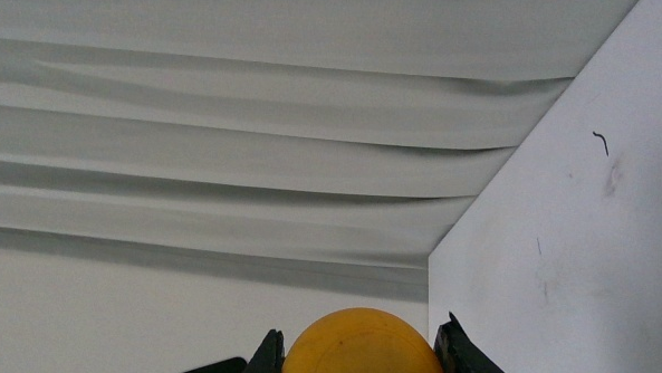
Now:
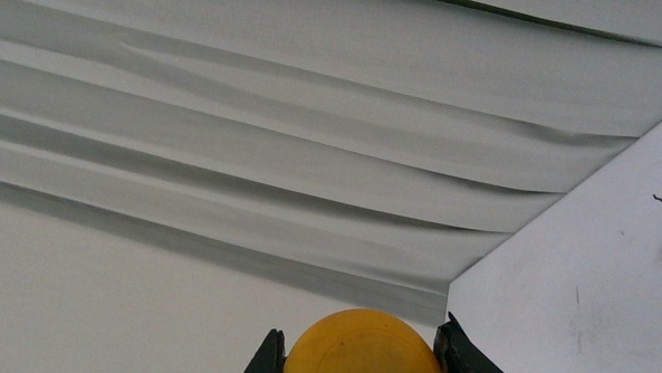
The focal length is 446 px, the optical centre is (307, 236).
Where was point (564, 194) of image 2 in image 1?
[516, 147]
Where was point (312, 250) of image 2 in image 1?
[284, 243]
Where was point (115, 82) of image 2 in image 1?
[39, 101]
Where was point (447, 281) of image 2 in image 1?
[424, 255]
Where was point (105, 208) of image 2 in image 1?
[70, 232]
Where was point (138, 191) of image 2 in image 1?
[97, 210]
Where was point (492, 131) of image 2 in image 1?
[426, 92]
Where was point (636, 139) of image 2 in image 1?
[572, 78]
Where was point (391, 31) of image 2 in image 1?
[295, 4]
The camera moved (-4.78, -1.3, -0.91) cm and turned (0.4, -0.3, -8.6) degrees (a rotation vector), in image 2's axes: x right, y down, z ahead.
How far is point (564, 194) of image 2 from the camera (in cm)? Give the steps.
Same point in image 1: (516, 147)
Lens distortion: small
Without the rotation = (516, 147) rotated by (-0.4, 0.3, 8.6) degrees = (529, 182)
Disparity in x = 529 − 564 = -35 px
Pixels from centre = 529 − 307 = 222 px
Depth = (focal length × move right − pixels from centre × move ahead) / disparity = (446 × (-4.78) − 222 × (-0.91)) / (-35) = (-2131.88 − (-202.02)) / (-35) = -1929.86 / (-35) = 55.1 cm
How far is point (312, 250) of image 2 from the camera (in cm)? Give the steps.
Same point in image 1: (284, 243)
Lens distortion: small
Without the rotation = (284, 243) rotated by (-0.4, 0.3, 8.6) degrees = (285, 243)
Disparity in x = 285 − 312 = -27 px
Pixels from centre = 285 − 307 = -22 px
Depth = (focal length × move right − pixels from centre × move ahead) / disparity = (446 × (-4.78) − (-22) × (-0.91)) / (-27) = (-2131.88 − 20.02) / (-27) = -2151.9 / (-27) = 79.7 cm
